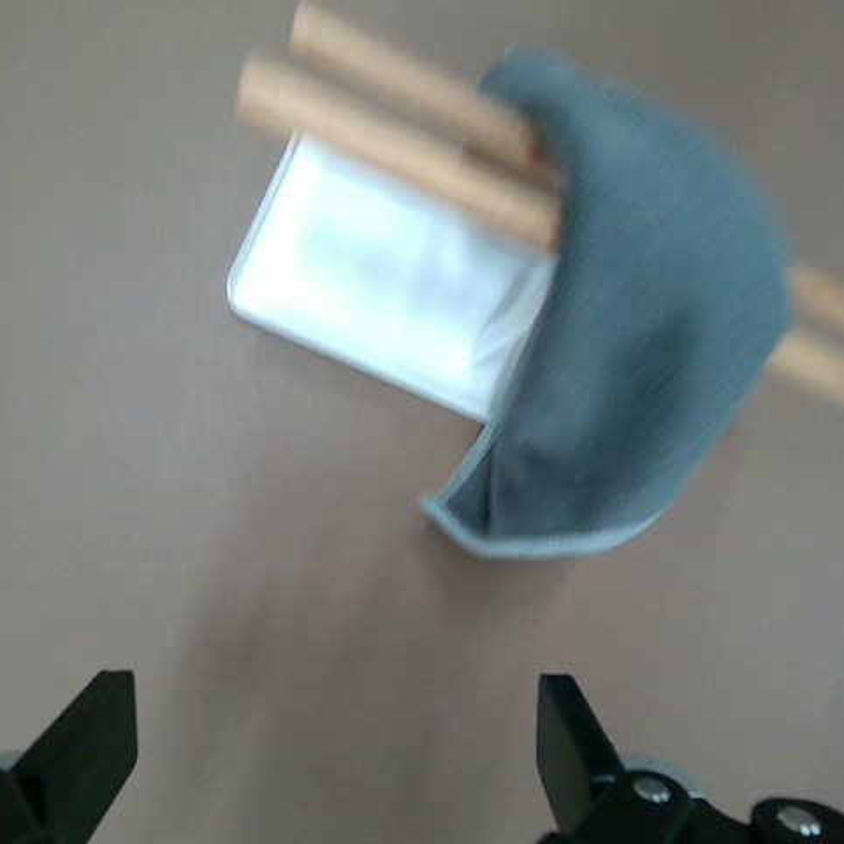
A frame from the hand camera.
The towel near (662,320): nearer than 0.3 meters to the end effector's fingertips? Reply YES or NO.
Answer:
YES
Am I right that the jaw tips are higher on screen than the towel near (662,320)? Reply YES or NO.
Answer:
NO
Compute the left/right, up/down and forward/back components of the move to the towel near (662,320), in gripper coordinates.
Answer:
right: 0.093 meters / up: 0.091 meters / forward: 0.045 meters
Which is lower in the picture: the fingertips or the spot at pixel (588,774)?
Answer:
the spot at pixel (588,774)
